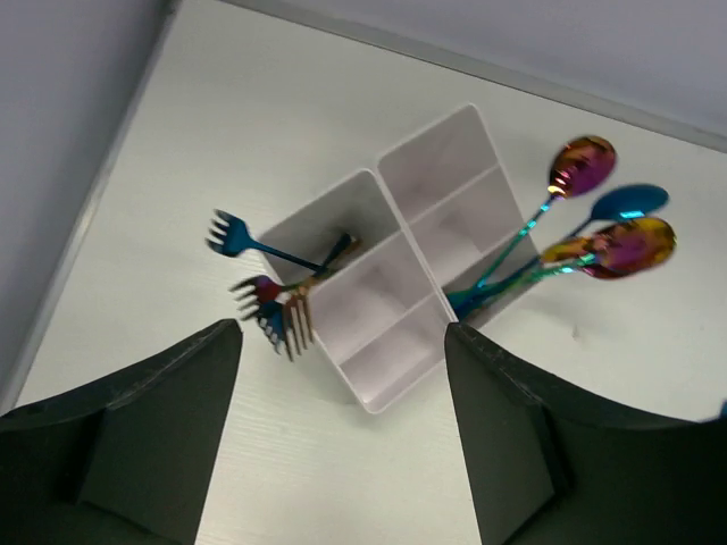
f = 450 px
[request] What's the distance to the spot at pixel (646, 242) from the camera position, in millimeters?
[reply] 310mm
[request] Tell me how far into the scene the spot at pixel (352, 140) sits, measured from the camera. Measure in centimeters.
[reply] 45.4cm
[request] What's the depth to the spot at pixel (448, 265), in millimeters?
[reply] 427mm
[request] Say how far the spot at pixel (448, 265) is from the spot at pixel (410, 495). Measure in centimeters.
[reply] 21.0cm
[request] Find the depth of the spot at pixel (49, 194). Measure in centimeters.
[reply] 40.1cm
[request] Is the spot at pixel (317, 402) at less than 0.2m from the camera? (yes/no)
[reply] No
